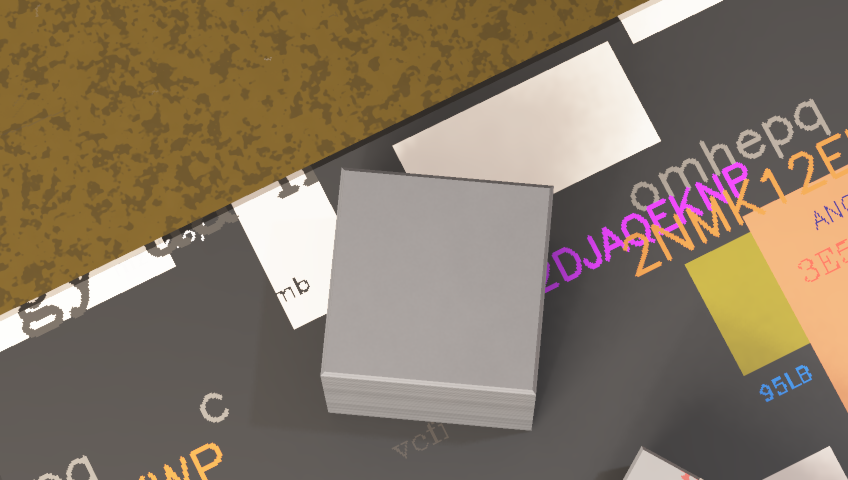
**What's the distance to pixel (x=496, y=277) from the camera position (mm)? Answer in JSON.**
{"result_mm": 750}

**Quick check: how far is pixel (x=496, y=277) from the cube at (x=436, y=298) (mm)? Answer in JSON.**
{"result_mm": 15}

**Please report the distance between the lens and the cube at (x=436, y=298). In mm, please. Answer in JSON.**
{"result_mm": 749}

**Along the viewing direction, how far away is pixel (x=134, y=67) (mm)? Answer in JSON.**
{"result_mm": 1554}

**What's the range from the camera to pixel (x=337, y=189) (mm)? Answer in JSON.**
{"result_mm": 807}

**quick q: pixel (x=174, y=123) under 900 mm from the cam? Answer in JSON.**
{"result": false}

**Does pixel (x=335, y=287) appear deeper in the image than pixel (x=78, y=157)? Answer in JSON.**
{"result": false}

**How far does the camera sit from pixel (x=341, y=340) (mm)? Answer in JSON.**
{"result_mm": 747}

